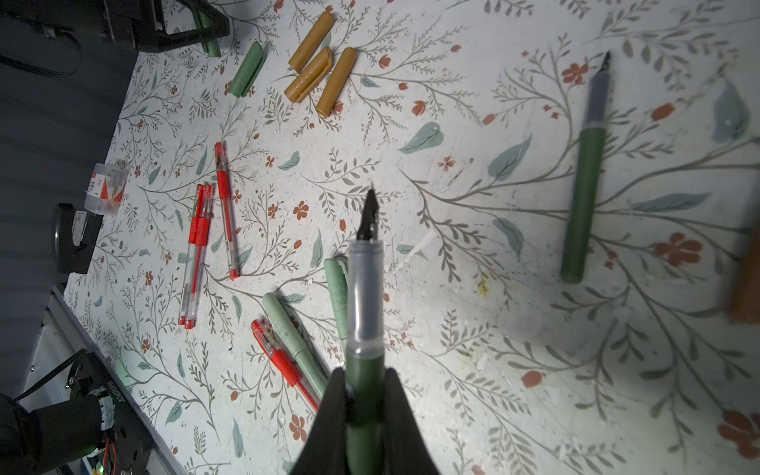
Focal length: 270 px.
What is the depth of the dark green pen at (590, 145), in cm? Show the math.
Physical span: about 11.9 cm
Endpoints: (571, 282), (602, 61)
Apparent span = sqrt((602 - 571)^2 + (282 - 61)^2) = 223 px
Depth = focal length * physical span / apparent span = 270 * 11.9 / 223 = 14.4 cm
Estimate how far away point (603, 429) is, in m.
0.134
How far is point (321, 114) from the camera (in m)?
0.247
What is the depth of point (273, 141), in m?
0.275
